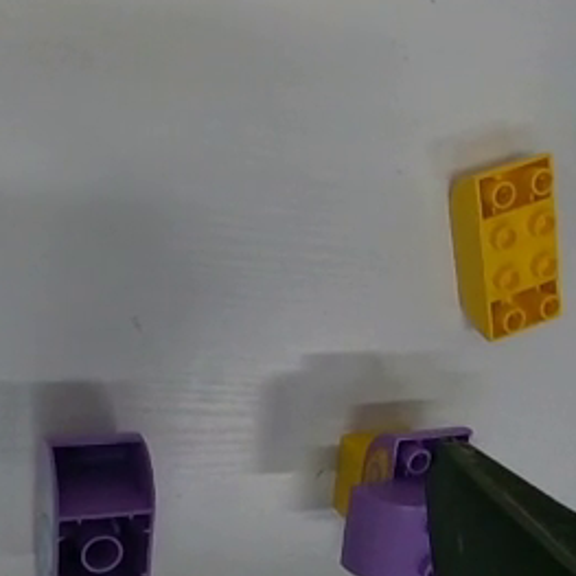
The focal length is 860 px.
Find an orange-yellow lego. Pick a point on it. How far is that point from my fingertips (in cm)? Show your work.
Where the fingertips would meet: pixel (168, 459), depth ≈ 14.9 cm
Orange-yellow lego: pixel (502, 206), depth ≈ 29.4 cm
Ahead = object depth − fingertip depth = 29.4 − 14.9 = 14.5 cm
Right of the fingertips ≈ 10.8 cm
Down from the fingertips ≈ -7.0 cm
Straight-line distance = √(ahead² + right² + down²) = √(14.5² + 10.8² + (-7.0)²) = 19.4 cm
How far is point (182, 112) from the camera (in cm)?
27.1
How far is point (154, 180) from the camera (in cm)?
27.5
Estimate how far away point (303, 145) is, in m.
0.29
